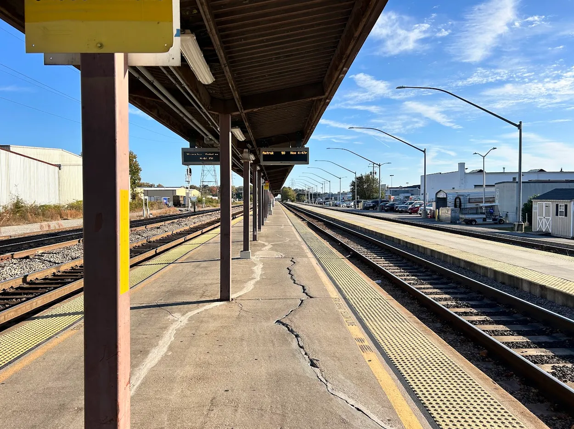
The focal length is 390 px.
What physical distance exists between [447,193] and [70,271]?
124 feet

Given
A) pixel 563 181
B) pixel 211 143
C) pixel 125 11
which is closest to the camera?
pixel 125 11

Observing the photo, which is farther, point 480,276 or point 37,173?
point 37,173

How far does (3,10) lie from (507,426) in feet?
17.8

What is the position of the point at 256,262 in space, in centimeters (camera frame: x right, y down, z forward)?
(-89, 139, 1136)

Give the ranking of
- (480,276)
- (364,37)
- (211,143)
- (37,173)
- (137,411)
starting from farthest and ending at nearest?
1. (37,173)
2. (211,143)
3. (480,276)
4. (364,37)
5. (137,411)

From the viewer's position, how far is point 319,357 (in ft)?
14.7

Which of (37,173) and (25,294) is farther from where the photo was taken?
(37,173)

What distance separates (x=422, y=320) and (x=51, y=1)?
6.37 meters

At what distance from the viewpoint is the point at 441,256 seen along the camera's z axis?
1316 centimetres

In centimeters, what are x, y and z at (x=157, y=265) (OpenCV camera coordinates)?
(-361, 142, 1087)

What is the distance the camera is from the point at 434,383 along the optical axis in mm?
3893

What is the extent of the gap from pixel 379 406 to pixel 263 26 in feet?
14.6

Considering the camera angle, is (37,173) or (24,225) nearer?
(24,225)

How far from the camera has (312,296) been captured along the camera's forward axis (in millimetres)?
7320

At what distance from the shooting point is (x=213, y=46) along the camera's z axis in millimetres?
5062

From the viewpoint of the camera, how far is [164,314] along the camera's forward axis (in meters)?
6.10

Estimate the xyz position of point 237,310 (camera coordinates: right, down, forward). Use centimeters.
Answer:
(-80, 156, 634)

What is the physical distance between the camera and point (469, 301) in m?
7.62

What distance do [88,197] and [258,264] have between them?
908cm

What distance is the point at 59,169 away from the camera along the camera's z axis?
40.2 m

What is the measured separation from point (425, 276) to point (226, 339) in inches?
268

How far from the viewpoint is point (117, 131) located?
2.11 metres
